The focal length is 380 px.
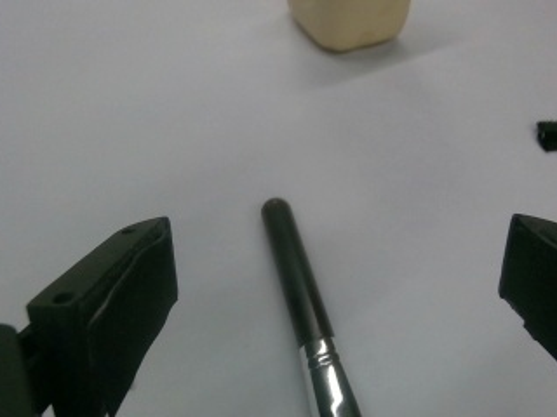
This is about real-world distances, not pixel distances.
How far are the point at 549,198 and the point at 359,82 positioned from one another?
152mm

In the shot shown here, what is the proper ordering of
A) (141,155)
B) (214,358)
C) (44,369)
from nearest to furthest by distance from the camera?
(44,369)
(214,358)
(141,155)

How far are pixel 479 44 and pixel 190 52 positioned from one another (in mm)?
245

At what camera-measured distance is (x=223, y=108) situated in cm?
26.0

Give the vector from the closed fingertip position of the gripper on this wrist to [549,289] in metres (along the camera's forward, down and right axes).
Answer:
(-0.037, 0.010, 0.040)

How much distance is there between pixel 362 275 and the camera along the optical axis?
0.196 meters

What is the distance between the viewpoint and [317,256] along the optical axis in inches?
7.91

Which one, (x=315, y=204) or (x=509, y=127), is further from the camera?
(x=509, y=127)

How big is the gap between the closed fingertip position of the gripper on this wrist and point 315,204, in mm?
107

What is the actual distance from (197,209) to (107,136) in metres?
0.081

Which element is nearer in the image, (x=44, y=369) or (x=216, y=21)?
(x=44, y=369)

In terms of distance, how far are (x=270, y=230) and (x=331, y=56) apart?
6.79 inches

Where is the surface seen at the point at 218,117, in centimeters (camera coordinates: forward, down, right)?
(25.5, -6.1, -4.0)

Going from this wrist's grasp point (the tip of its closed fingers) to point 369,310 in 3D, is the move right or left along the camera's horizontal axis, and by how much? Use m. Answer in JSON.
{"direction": "right", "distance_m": 0.029}

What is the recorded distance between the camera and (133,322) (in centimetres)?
7.7

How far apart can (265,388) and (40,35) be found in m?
0.303

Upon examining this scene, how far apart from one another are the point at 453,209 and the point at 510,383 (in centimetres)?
9.7

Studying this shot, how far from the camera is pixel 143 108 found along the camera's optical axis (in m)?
0.257

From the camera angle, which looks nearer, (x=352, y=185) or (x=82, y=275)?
(x=82, y=275)

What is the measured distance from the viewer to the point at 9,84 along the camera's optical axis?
26.5 centimetres

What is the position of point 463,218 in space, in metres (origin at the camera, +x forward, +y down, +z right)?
(0.217, 0.006, 0.110)

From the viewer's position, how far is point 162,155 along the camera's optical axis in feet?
0.773

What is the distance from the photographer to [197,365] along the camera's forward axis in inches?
6.69

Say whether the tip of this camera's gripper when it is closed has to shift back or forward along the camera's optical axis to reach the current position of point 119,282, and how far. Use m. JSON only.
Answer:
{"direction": "back", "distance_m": 0.040}

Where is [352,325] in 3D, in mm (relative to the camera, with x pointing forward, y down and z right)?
(181, 57, 36)

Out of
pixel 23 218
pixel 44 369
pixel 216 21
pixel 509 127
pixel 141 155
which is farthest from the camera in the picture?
pixel 216 21

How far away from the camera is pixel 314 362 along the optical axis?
161 millimetres
